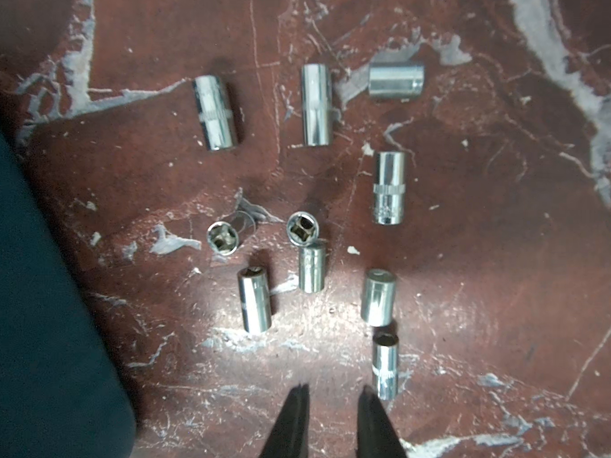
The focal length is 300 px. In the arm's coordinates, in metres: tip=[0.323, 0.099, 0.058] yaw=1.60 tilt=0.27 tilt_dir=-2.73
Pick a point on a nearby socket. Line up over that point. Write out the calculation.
Nearby socket: at (384, 366)
Where the gripper would land: (342, 322)
Error right in the picture ≈ 0.020 m
Error up in the picture ≈ -0.014 m
Picture right, in the arm's axes = (cos(yaw), sin(yaw)) = (cos(1.60), sin(1.60)) = (-0.029, 1.000)
Picture up, in the arm's axes = (-sin(yaw), cos(yaw)) = (-1.000, -0.029)
Move = error right × picture right + error up × picture up = 0.020 × (-0.029, 1.000) + (-0.014) × (-1.000, -0.029) = (0.013, 0.020) m
Target = tip + move = (0.323, 0.099) + (0.013, 0.020) = (0.336, 0.119) m
Distance to move = √(0.013² + 0.020²) = 0.024 m
Lined up already (within 0.02 m)? 0.024 ≥ 0.02, so no
